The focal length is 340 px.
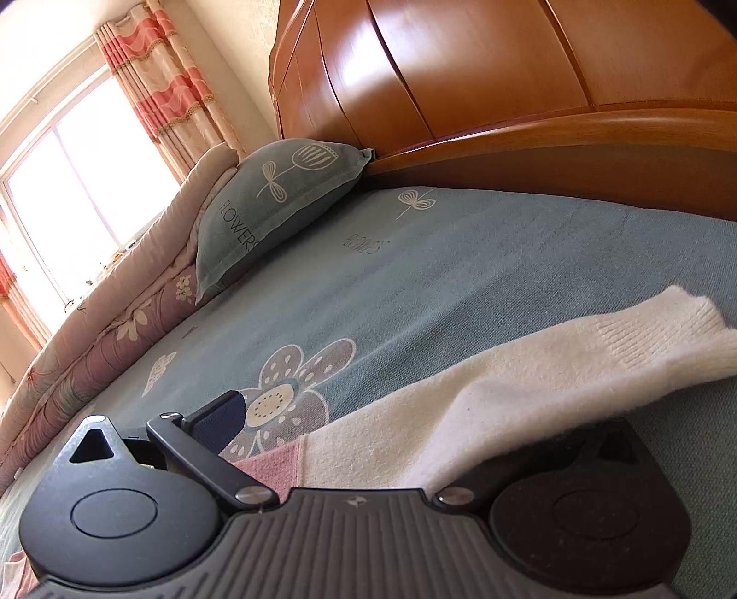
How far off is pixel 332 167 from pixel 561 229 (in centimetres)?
49.9

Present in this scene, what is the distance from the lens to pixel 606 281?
0.147 metres

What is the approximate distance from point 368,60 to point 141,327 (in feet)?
2.442

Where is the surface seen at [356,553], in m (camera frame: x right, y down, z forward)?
(0.000, 0.035, 0.042)

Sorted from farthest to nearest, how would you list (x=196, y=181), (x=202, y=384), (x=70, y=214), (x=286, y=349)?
(x=70, y=214) > (x=196, y=181) > (x=202, y=384) > (x=286, y=349)

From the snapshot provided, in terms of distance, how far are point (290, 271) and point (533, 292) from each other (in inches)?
15.42

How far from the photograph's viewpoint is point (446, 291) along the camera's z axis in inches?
9.09

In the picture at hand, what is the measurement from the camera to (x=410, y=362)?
193 mm

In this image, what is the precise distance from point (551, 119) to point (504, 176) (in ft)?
0.353

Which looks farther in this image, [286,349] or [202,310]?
[202,310]

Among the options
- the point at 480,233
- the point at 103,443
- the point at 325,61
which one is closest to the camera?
the point at 103,443

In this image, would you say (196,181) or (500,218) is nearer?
(500,218)

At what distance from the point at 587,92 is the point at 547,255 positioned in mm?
142

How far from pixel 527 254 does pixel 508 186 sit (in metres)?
0.153

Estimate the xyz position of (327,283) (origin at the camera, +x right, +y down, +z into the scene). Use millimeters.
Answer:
(-33, -38, 387)

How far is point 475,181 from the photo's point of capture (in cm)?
36.9

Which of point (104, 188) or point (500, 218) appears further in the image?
point (104, 188)

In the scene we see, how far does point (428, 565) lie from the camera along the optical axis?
0.039m

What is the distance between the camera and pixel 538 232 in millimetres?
221

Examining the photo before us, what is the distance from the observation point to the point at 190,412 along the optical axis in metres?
0.312

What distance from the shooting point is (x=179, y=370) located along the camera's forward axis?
43.8 cm

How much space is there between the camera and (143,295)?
73.6 centimetres

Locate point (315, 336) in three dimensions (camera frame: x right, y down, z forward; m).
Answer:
(-0.036, 0.017, 0.296)
